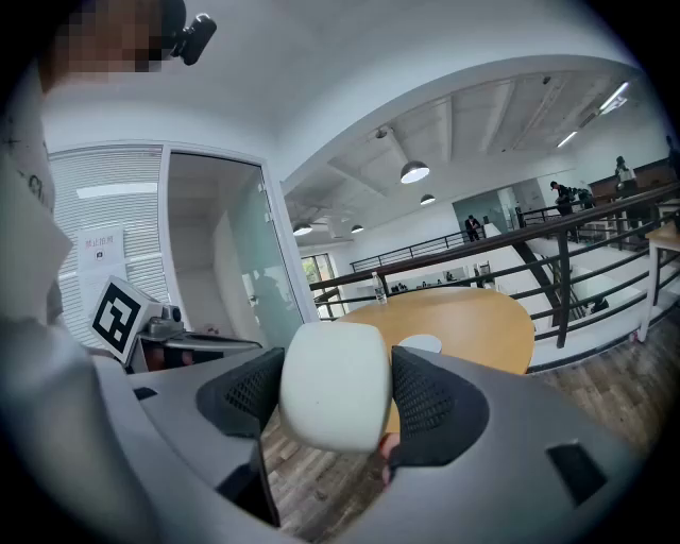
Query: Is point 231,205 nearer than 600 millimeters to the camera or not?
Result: No
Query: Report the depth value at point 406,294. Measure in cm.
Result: 109.4 centimeters
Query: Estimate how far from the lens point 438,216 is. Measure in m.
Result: 5.660 meters
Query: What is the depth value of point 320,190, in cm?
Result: 464.0 centimeters
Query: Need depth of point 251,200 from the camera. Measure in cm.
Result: 136.3 centimeters
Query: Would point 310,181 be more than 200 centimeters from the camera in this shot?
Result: Yes
